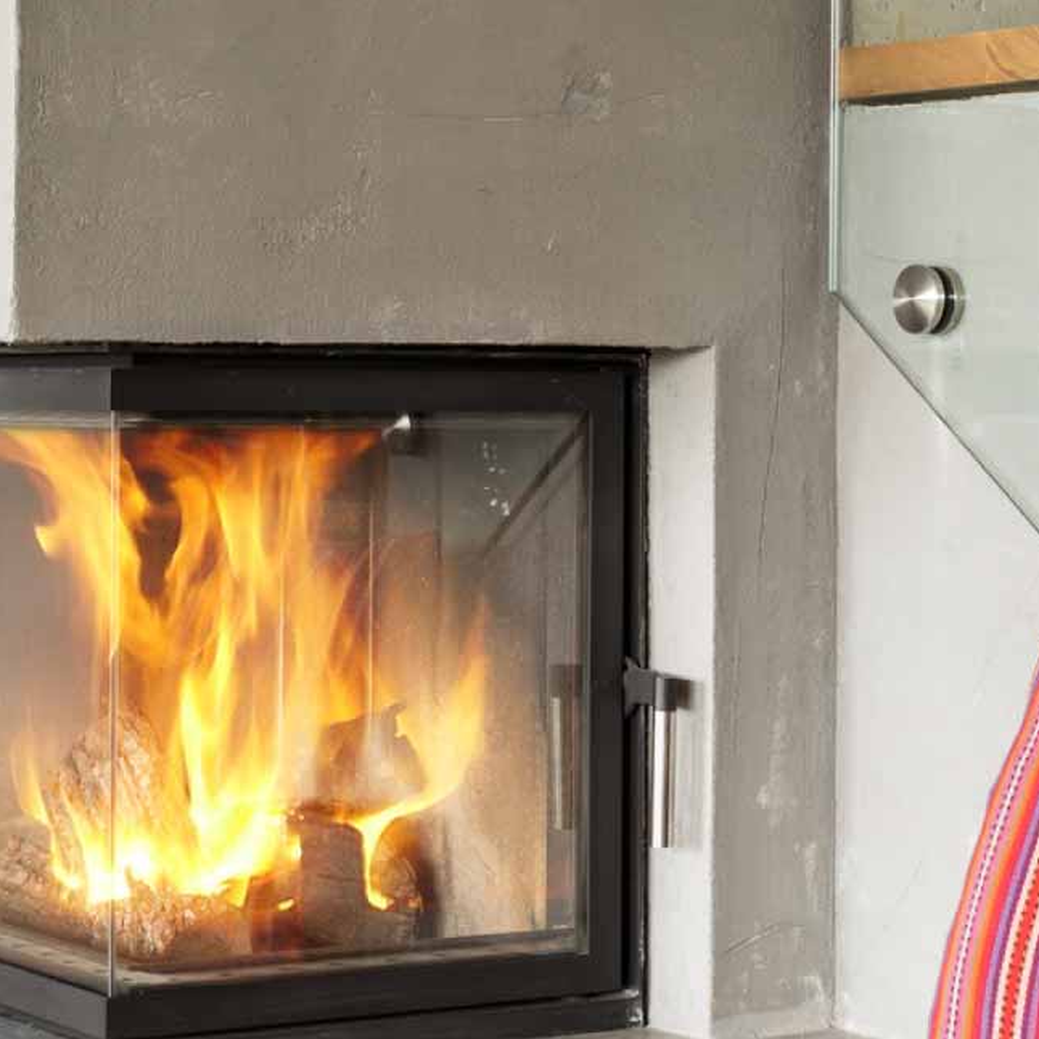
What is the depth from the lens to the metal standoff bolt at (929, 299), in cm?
300.4
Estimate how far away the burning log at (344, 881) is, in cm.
304.5
